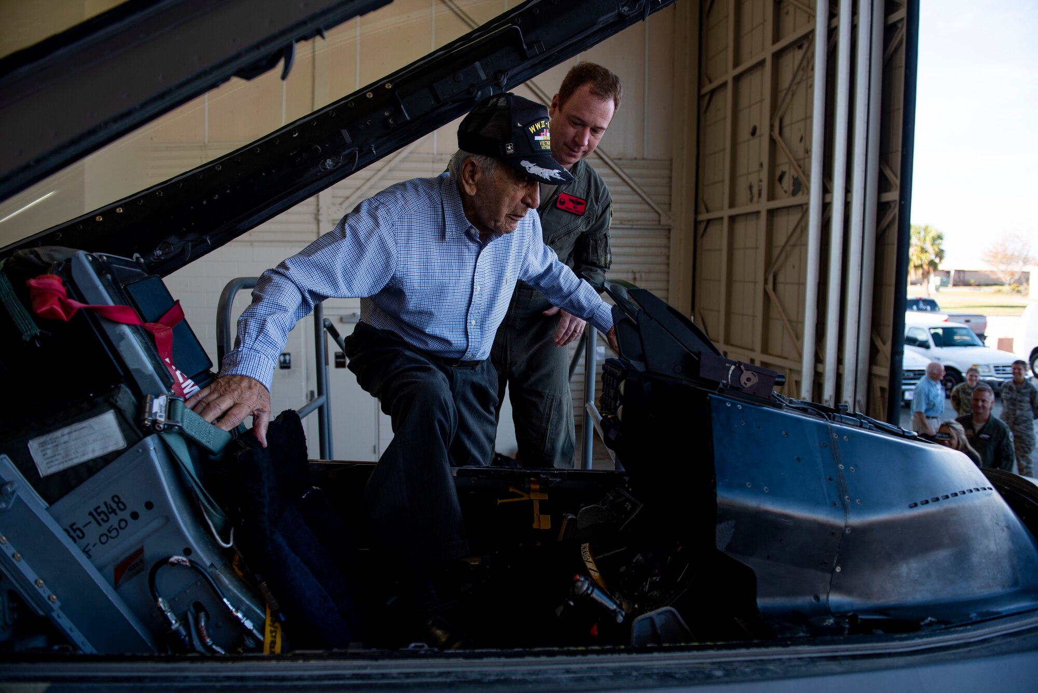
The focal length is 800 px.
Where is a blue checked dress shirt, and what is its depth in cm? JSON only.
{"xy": [410, 279], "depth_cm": 160.5}
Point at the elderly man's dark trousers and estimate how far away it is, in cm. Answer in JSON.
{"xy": [422, 441], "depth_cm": 144.8}
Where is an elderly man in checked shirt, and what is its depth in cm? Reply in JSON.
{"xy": [420, 326], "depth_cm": 166.1}
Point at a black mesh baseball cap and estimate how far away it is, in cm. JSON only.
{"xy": [513, 136], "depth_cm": 151.1}
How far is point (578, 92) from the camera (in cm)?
205.6
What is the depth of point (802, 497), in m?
1.319
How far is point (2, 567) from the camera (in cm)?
107.8
